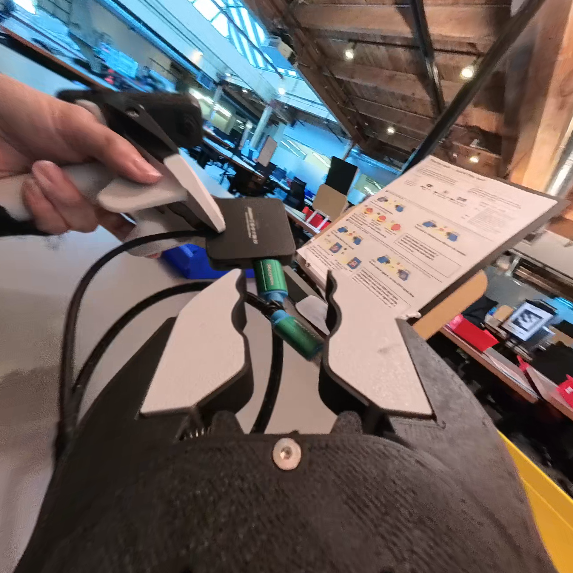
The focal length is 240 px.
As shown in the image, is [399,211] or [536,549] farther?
[399,211]

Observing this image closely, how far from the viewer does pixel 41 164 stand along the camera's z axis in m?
0.144

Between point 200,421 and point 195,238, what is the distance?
15.4 cm

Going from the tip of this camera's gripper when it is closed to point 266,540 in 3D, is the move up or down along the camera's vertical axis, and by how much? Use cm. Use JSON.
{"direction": "down", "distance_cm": 5.0}

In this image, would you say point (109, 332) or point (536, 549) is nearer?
point (536, 549)

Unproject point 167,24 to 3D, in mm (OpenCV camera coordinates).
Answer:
(-2324, -5130, 4699)

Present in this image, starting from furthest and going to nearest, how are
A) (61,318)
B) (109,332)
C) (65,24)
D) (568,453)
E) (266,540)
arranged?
(65,24), (568,453), (61,318), (109,332), (266,540)

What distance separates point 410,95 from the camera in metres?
4.178

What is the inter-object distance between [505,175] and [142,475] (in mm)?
5515

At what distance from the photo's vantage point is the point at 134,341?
276mm

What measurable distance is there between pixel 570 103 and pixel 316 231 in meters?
2.773

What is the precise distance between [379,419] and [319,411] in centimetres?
31.8

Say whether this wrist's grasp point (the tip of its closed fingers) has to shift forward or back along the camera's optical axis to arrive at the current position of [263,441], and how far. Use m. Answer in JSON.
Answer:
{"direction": "back", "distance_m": 0.093}

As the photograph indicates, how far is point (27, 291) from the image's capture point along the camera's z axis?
256 mm

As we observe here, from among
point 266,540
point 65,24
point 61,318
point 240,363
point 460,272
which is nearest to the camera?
point 266,540

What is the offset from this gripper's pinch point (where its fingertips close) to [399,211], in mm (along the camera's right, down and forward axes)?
(261, -166, 410)

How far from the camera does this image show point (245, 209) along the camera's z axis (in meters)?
0.184

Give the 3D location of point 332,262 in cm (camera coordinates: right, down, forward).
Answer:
(10.5, -5.4, 54.4)

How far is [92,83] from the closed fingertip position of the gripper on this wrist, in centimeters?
311.0

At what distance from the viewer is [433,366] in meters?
0.073

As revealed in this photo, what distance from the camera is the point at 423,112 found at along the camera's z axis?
15.909 feet

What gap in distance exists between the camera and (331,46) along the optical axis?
4653mm

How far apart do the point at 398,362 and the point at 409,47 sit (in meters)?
5.417

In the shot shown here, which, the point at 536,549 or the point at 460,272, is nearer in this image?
the point at 536,549

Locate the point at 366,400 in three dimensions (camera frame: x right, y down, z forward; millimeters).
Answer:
(22, 31, 65)

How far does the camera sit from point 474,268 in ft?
1.425

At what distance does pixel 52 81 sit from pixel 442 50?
4.627m
